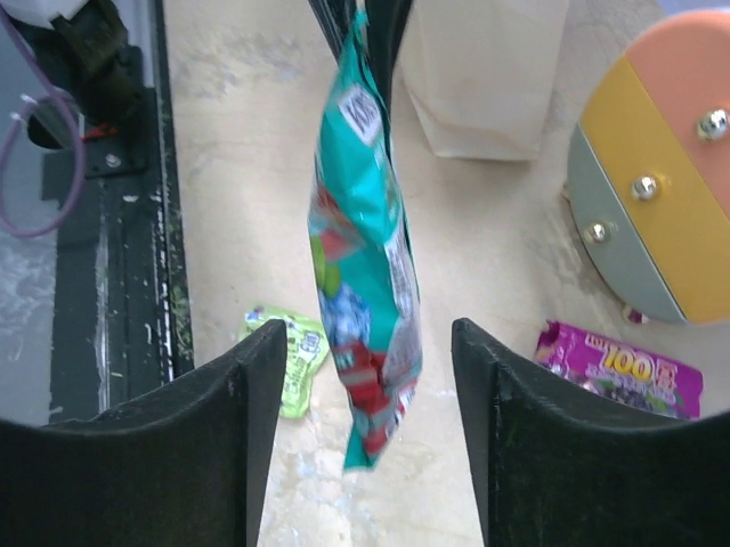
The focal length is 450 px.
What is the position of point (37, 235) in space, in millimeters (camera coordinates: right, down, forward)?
(-359, -47, 473)

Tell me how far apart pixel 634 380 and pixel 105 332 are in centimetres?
49.2

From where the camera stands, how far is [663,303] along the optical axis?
0.380 m

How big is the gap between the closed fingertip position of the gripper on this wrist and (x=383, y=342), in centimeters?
1.9

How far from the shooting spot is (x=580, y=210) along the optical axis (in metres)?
0.466

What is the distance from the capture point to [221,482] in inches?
3.37

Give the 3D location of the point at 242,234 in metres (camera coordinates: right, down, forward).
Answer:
(-0.143, -0.050, 0.490)

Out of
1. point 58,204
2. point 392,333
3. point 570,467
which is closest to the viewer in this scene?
point 570,467

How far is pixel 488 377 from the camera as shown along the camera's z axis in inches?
4.04

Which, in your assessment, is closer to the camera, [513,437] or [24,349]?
[513,437]

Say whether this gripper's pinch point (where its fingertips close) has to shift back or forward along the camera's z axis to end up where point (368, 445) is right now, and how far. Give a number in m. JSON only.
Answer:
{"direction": "forward", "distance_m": 0.046}

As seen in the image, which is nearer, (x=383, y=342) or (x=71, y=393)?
(x=383, y=342)

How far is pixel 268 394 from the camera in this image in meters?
0.122

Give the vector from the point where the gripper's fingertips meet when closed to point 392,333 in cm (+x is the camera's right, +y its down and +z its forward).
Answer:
(0.9, 0.4, 1.5)

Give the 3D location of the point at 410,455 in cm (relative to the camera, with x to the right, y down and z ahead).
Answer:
(3.4, 16.0, 40.7)

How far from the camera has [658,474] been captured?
0.156ft

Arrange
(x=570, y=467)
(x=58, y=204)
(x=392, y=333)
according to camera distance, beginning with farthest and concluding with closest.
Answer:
(x=58, y=204) → (x=392, y=333) → (x=570, y=467)

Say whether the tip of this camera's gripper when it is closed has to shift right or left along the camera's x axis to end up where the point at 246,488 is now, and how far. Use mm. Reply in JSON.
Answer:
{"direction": "left", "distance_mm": 27}

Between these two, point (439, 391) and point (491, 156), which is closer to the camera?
point (439, 391)

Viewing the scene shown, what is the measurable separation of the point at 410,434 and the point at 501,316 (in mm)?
151

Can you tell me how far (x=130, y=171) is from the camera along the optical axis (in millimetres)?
510

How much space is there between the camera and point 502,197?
0.515 m

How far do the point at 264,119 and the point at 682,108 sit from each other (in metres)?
0.434

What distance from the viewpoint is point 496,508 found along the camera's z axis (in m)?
0.098

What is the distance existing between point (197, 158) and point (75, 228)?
15.2 cm

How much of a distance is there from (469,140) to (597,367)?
0.907 feet

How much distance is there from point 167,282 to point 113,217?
0.103 m
